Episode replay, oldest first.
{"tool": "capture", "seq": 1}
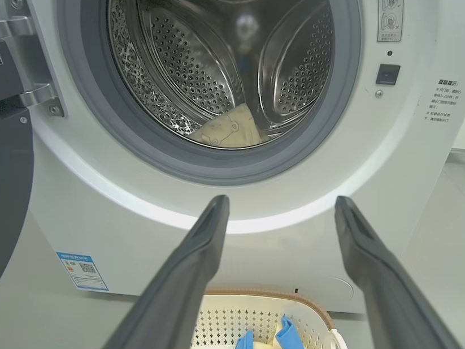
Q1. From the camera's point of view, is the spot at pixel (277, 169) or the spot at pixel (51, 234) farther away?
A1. spot at pixel (51, 234)

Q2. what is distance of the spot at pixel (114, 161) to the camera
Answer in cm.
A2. 40.2

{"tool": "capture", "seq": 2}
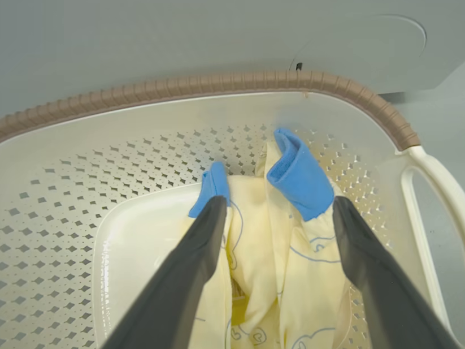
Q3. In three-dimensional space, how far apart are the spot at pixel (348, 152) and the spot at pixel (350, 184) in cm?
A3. 2.8

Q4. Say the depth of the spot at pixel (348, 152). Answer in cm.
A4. 17.6

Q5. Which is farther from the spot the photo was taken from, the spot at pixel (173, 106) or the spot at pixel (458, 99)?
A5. spot at pixel (458, 99)

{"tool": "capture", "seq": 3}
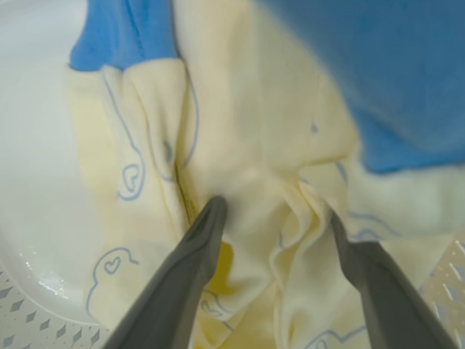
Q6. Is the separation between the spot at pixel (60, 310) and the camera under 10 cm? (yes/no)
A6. No.

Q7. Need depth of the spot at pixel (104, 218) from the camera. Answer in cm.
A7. 15.5

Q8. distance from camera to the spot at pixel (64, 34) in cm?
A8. 12.8

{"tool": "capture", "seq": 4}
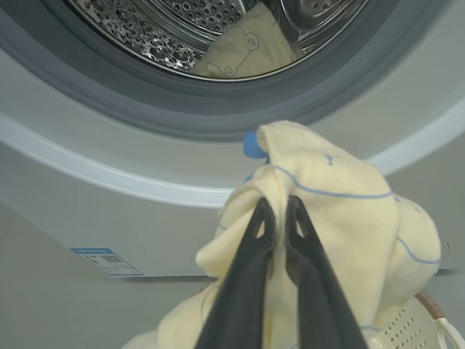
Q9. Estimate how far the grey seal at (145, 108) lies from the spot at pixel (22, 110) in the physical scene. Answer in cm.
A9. 10.9

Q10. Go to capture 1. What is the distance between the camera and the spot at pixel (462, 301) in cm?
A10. 52.7

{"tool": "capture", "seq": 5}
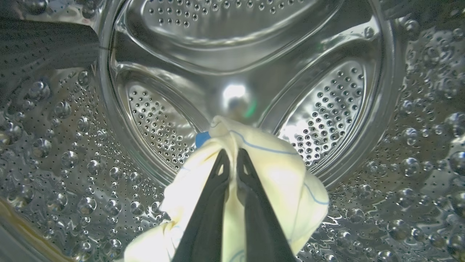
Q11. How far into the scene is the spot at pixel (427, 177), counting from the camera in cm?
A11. 25.3

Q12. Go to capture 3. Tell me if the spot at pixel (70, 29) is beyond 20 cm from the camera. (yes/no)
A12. No.

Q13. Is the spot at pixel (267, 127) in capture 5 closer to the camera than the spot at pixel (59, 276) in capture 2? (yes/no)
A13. No.

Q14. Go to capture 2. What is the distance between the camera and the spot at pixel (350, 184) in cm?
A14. 19.0

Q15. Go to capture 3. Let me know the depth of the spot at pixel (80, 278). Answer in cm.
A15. 19.5

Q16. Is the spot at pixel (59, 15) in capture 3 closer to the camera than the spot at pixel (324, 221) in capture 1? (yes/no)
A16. Yes.

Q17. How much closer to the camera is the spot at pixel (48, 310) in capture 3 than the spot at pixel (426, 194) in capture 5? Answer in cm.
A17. 4.3

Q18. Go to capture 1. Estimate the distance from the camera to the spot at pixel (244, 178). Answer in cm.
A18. 39.1

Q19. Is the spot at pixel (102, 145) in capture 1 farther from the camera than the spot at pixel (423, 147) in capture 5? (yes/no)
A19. Yes.

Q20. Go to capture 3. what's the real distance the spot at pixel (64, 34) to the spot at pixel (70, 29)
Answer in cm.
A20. 0.5

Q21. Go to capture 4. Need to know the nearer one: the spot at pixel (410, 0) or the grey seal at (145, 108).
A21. spot at pixel (410, 0)

